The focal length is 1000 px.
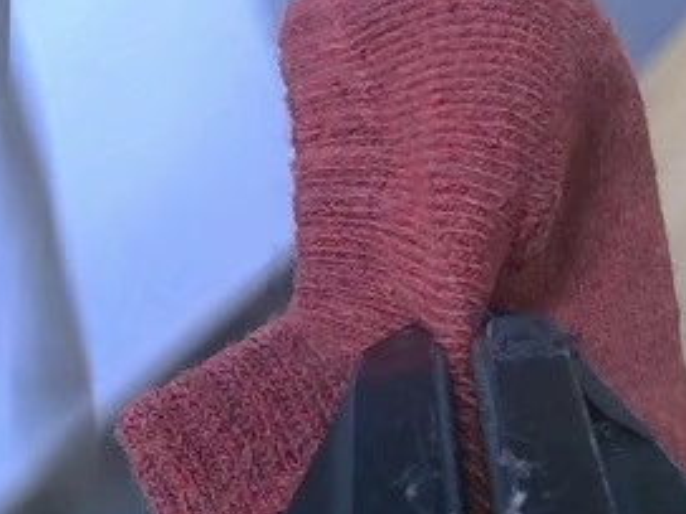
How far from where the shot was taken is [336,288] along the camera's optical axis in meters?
0.12

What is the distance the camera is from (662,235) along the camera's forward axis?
0.448ft

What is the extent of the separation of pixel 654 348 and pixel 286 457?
0.06 m

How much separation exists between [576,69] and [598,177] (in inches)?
0.73

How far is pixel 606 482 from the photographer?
0.235ft

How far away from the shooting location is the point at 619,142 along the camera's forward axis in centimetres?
12.9

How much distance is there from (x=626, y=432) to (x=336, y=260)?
0.05 meters

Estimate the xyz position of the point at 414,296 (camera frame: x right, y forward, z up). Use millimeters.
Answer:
(8, 107, -4)

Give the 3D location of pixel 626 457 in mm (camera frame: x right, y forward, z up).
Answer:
(22, 74, -15)

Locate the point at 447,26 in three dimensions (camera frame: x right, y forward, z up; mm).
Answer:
(12, 111, 26)

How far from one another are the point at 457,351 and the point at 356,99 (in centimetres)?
3.4

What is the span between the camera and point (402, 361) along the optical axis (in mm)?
99

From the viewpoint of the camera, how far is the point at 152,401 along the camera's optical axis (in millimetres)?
112

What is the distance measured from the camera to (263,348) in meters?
0.12

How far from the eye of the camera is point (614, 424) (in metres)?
0.08

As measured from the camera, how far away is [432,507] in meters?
0.07

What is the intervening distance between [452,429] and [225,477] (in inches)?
1.38
